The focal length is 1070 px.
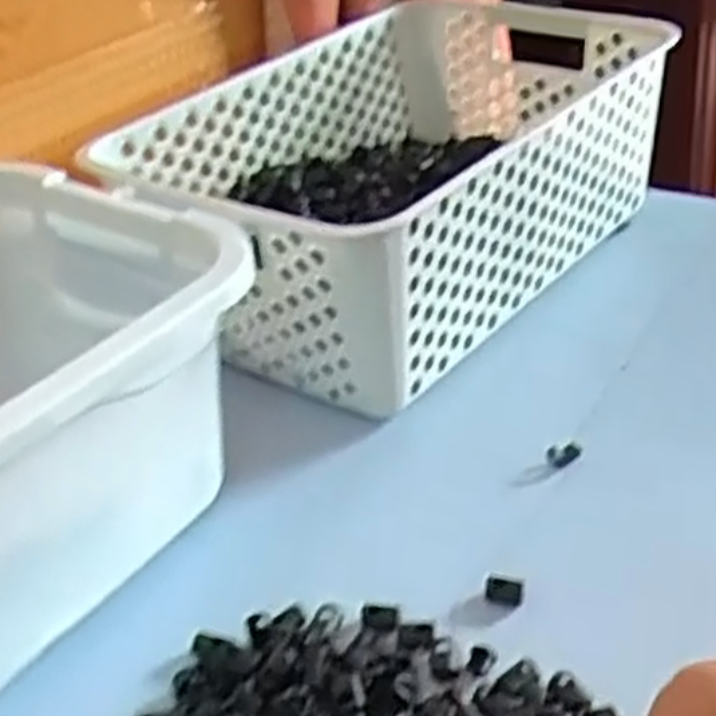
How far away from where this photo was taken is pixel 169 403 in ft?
1.399

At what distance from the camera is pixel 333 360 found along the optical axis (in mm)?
502

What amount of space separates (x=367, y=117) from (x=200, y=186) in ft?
0.472

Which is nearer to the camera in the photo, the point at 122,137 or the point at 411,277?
the point at 411,277

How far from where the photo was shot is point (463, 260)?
50.8 centimetres

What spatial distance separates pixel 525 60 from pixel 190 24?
0.694ft

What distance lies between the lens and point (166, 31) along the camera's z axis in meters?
0.604

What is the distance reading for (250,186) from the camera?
2.026 ft

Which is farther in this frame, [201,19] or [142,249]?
[201,19]

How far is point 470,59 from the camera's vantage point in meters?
0.699

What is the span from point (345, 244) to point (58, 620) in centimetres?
18.6

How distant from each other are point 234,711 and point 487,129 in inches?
17.74

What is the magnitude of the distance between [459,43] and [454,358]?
0.879 feet

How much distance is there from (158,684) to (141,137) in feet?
0.977

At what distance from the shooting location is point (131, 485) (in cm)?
42.5

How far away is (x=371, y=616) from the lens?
410 mm

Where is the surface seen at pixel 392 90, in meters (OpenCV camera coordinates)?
(0.023, -0.176, 0.698)

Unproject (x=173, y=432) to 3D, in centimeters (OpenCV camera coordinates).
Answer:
(-7.3, 3.0, 43.2)

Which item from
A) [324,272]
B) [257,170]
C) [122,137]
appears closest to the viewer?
[324,272]

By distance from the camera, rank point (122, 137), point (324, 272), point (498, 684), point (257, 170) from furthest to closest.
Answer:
point (257, 170) > point (122, 137) > point (324, 272) > point (498, 684)

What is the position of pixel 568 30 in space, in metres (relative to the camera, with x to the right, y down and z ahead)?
(0.129, -0.201, 0.643)

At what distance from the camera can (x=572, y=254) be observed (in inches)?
23.44
